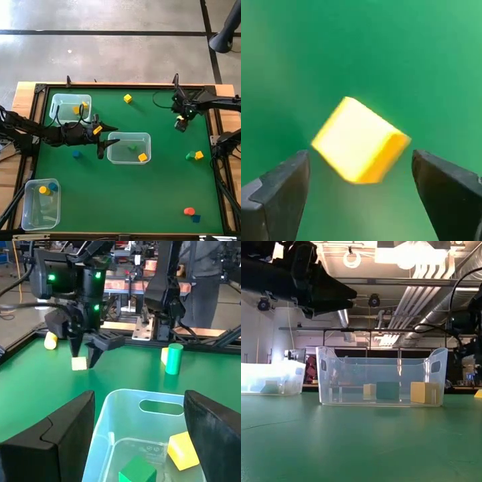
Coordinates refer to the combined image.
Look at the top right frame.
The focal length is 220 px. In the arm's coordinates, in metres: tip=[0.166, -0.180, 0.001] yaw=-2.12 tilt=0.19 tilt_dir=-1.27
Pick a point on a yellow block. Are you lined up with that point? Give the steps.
Yellow block: at (359, 140)
Where the gripper would land: (365, 158)
Offset right in the picture ≈ -0.005 m
Offset up in the picture ≈ 0.011 m
Picture right, in the arm's axes = (cos(yaw), sin(yaw)) = (cos(-2.12), sin(-2.12)) = (-0.522, -0.853)
Picture up, in the arm's axes = (-sin(yaw), cos(yaw)) = (0.853, -0.522)
Move = offset right · picture right + offset up · picture up = -0.005 · (-0.522, -0.853) + 0.011 · (0.853, -0.522) = (0.012, -0.001) m
Goal = tip + move = (0.166, -0.180) + (0.012, -0.001) = (0.178, -0.181) m
Length of the move = √(0.012² + (-0.001)²) = 0.012 m
Lined up (within 0.02 m)? 0.012 < 0.02, so yes
